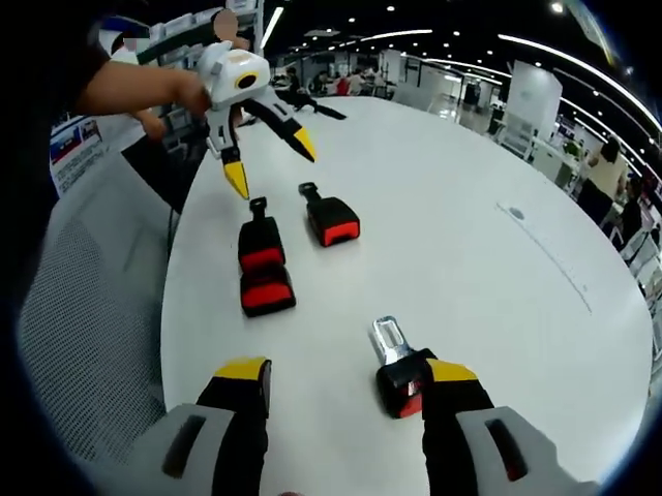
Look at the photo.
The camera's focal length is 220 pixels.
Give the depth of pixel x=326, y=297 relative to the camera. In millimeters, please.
Pixel x=326, y=297 lies at roughly 217 mm from the camera.

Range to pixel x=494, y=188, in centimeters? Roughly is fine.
Pixel x=494, y=188 is at a depth of 40 cm.

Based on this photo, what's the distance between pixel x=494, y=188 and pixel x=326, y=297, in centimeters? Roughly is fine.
Going straight from pixel x=494, y=188 to pixel x=326, y=297 covers 46 cm.

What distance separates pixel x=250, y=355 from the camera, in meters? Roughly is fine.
From where the picture was taken, pixel x=250, y=355 is about 0.17 m away.

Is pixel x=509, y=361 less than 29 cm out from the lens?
yes

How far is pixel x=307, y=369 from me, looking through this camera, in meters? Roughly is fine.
In this image, the depth of pixel x=307, y=369 is roughly 0.17 m.

